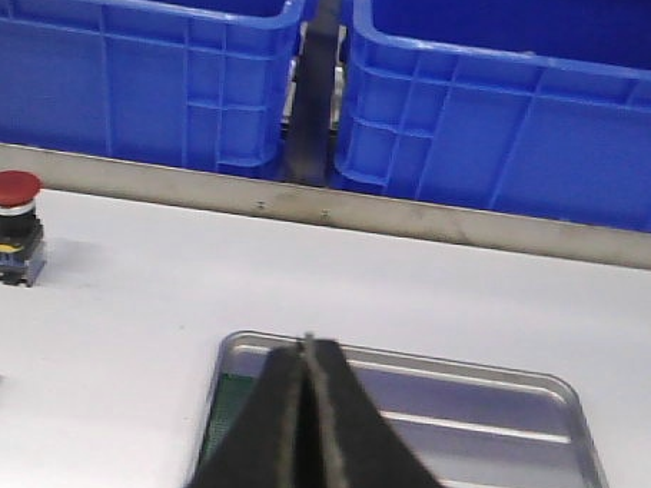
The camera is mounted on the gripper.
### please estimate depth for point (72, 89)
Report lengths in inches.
Somewhere near 21.8 inches.

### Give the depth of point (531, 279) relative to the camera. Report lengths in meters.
The camera is 0.591 meters from point (531, 279).

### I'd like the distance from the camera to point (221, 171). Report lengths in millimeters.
Roughly 598 millimeters.

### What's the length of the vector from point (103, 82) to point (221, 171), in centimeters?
Just about 12.0 centimeters.

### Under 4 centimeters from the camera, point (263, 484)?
nope

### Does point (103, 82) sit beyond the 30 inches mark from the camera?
nope

